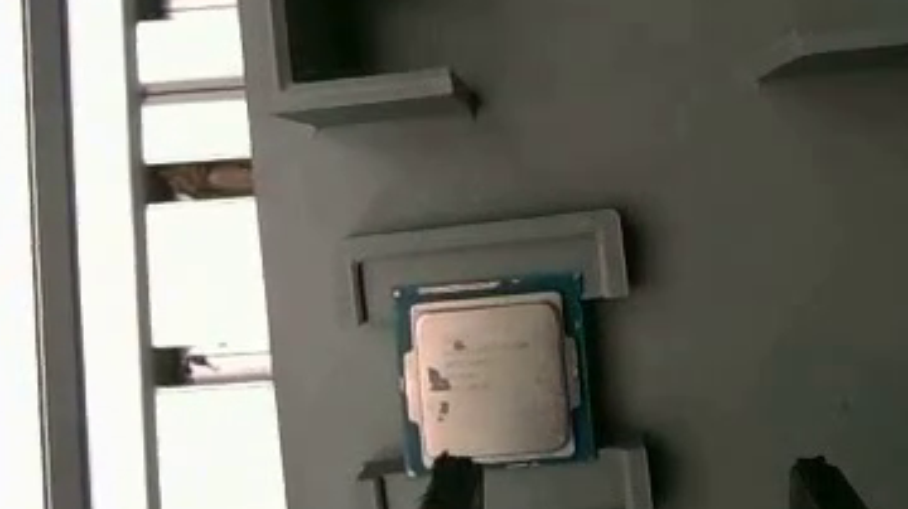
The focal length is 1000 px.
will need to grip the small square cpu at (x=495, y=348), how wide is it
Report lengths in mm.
36 mm
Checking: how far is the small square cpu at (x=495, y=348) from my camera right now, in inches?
7.7 in
